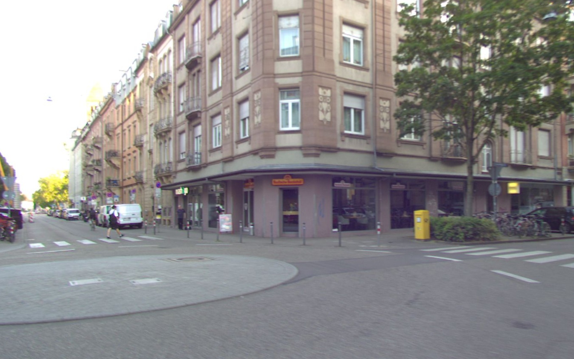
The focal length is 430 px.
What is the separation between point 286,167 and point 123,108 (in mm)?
38690

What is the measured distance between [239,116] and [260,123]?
335 centimetres

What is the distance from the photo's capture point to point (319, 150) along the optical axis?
2035 cm

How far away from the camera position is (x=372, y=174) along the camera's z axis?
2062 cm

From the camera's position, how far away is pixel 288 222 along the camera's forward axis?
2595cm

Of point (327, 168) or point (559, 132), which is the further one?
point (559, 132)

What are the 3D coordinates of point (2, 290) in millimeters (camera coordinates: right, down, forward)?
(-4729, 1816, 7540)

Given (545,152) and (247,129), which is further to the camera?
(545,152)

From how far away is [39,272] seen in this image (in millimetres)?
9557

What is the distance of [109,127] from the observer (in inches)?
2402

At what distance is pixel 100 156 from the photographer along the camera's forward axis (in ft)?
223

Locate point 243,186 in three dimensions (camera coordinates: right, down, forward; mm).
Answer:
(-2462, 419, 24582)

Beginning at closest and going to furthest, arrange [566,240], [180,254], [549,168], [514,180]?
[180,254], [566,240], [514,180], [549,168]

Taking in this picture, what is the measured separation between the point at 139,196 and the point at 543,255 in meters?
40.3

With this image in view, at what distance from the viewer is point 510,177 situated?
86.2ft

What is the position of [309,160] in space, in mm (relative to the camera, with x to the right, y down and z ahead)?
(1115, -862, 20383)

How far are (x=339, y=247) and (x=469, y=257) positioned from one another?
222 inches

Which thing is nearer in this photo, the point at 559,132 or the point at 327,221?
the point at 327,221

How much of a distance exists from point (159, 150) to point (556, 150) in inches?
1298

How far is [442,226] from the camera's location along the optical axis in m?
17.7

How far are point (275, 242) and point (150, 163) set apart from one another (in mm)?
26403

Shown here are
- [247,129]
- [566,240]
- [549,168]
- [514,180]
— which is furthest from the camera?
[549,168]

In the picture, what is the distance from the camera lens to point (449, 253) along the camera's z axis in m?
13.1
